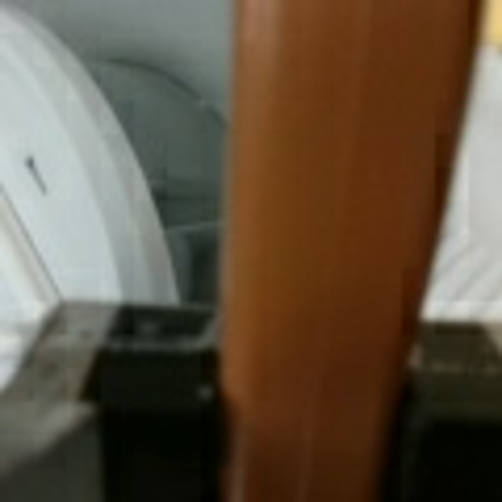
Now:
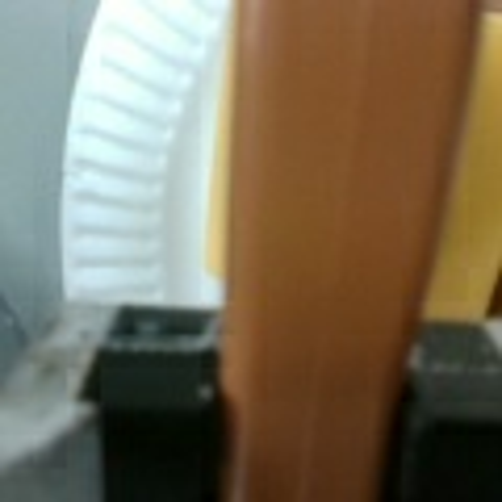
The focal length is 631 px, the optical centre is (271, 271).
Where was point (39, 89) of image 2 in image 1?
out of view
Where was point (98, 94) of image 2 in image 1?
out of view
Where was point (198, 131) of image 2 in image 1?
out of view
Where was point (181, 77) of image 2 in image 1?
out of view
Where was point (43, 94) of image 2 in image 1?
out of view
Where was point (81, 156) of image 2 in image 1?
out of view
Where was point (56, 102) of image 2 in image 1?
out of view
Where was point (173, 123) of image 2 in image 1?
out of view
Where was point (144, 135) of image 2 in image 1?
out of view
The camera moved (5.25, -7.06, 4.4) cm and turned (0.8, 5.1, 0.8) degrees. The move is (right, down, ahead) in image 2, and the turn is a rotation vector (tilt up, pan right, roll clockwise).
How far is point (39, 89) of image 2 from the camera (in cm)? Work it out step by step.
In image 1: out of view, so can't triangulate
Depth by eye ~ 20.6 cm
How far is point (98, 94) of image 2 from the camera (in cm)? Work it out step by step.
In image 1: out of view, so can't triangulate
Depth by eye ~ 16.7 cm
